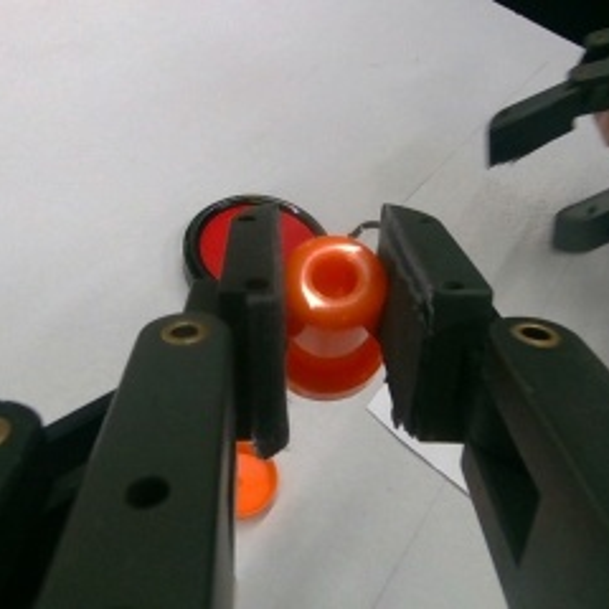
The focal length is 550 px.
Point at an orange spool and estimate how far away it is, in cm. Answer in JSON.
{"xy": [333, 272], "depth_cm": 10.1}
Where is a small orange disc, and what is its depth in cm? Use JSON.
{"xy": [262, 488], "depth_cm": 19.1}
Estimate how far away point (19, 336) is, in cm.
21.0
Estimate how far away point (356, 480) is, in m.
0.205
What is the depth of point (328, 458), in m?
0.208
